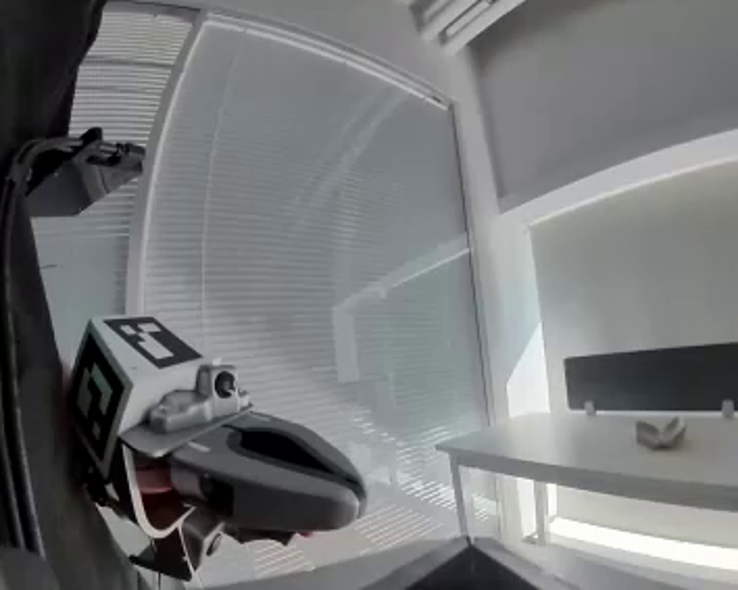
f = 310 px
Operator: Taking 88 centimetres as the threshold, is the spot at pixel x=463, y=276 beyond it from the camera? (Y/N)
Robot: Y
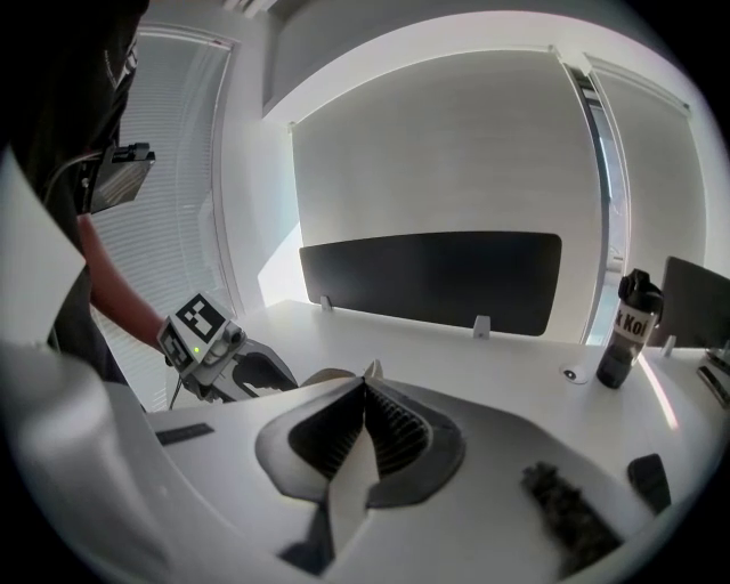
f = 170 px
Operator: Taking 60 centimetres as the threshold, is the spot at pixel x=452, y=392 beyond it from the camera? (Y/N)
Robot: N
